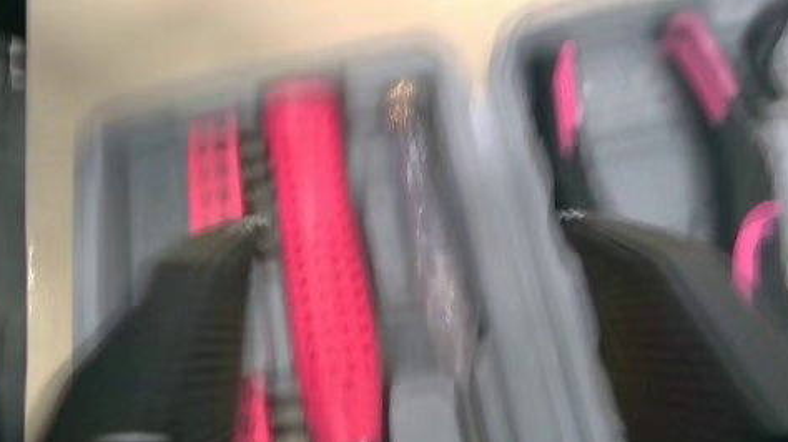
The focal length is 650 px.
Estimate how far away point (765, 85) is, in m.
0.17
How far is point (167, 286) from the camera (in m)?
0.08
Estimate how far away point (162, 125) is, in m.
0.20
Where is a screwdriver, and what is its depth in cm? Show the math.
Location: (326, 284)
Edges: (293, 333), (374, 321)
Size in the image = √((374 - 293)² + (333 - 321)²) = 82 px
True size ≈ 2.1 cm
Depth = focal length · true size / size in the image = 650 · 2.1 / 82 = 16.6 cm
